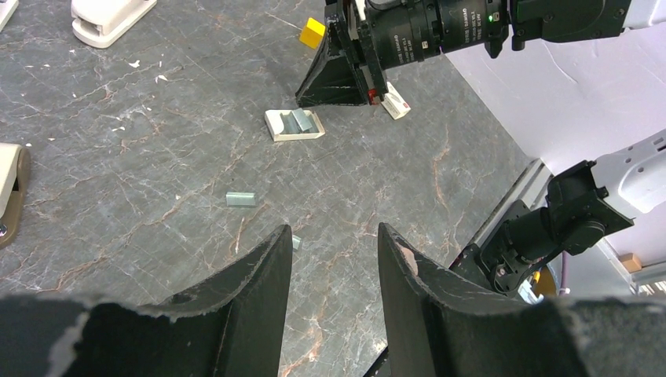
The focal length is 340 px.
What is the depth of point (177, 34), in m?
0.358
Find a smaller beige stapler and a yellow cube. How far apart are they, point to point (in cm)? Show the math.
Smaller beige stapler: pixel (15, 155), depth ≈ 20.4 cm
Yellow cube: pixel (312, 31), depth ≈ 45.4 cm
Gap in the image plane ≈ 25.0 cm
Depth gap = 45.4 - 20.4 = 25.0 cm
Distance = √(gap in the image plane² + depth gap²) = √(25.0² + 25.0²) = 35.4 cm
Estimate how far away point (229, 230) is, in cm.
28.8
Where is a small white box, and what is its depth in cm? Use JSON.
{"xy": [394, 104], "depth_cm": 49.1}
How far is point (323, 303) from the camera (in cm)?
30.1
